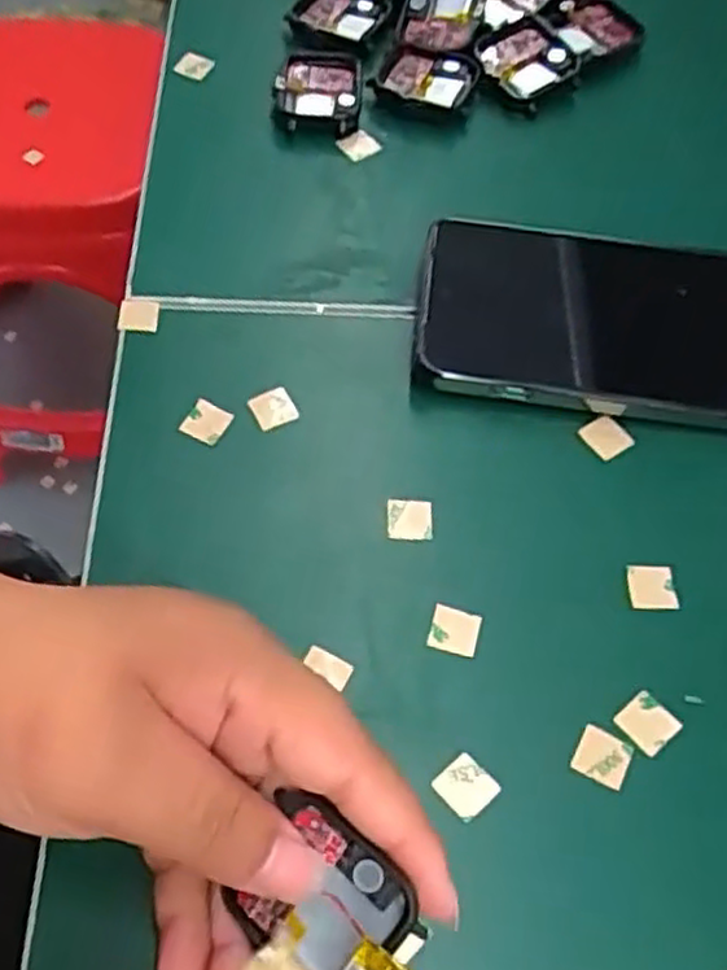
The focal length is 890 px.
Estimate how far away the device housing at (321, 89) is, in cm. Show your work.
Endpoints: (272, 93), (360, 93)
Real size ≈ 4.0 cm
Size in pixels = 360 - 272 = 88 px
Depth = focal length · real size / size in pixels = 890 · 4.0 / 88 = 40.5 cm
